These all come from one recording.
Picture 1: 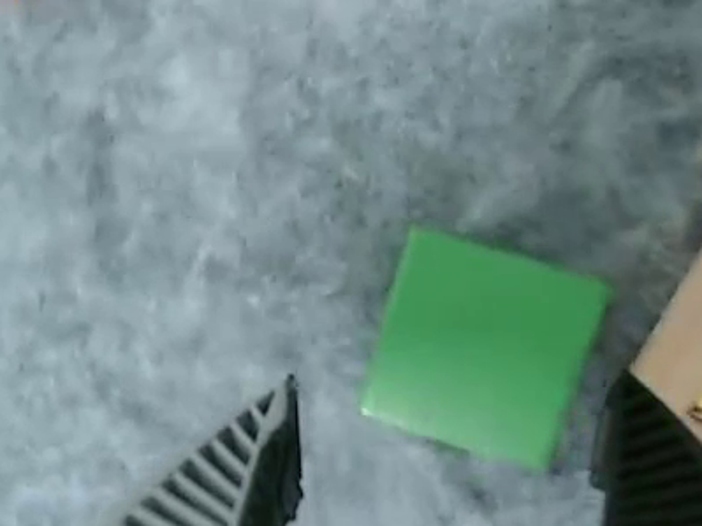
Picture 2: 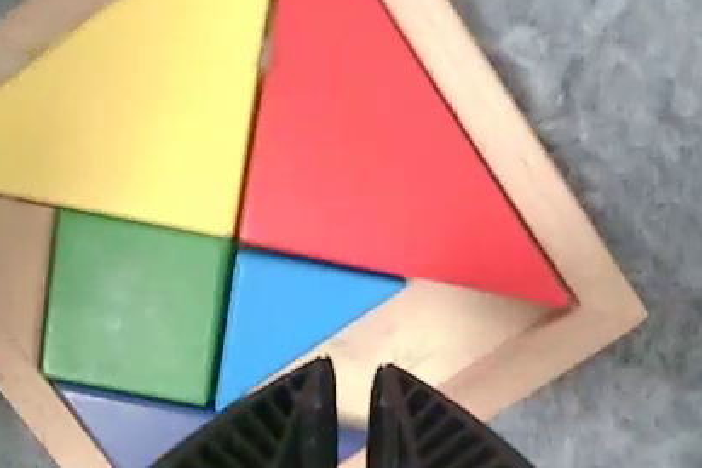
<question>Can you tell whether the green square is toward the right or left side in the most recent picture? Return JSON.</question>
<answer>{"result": "left"}</answer>
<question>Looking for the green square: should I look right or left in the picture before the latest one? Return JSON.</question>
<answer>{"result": "right"}</answer>
